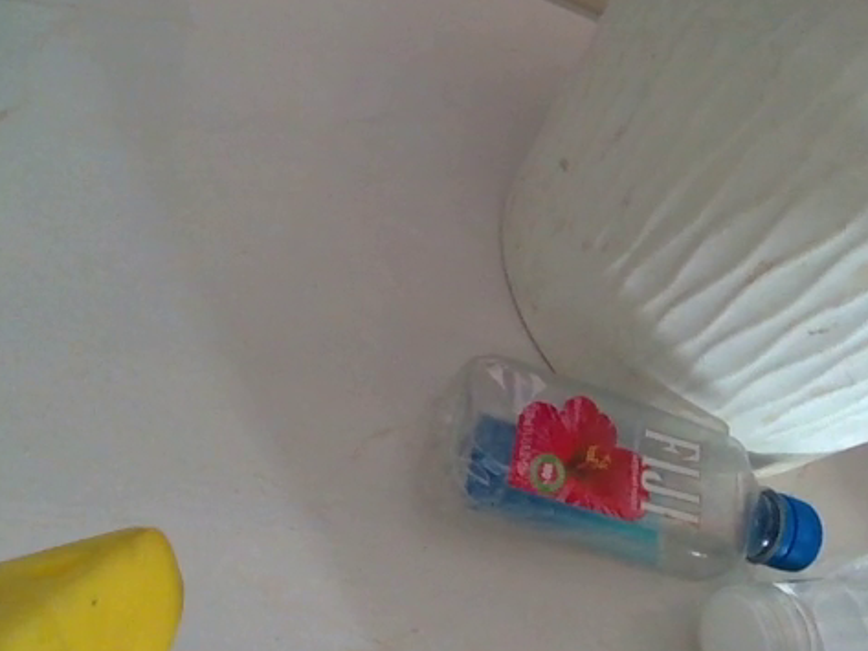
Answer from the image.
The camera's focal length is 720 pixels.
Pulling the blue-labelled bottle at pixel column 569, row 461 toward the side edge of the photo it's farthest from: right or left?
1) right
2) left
2)
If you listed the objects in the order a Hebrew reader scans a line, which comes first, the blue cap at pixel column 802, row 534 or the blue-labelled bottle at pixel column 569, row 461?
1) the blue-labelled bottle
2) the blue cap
2)
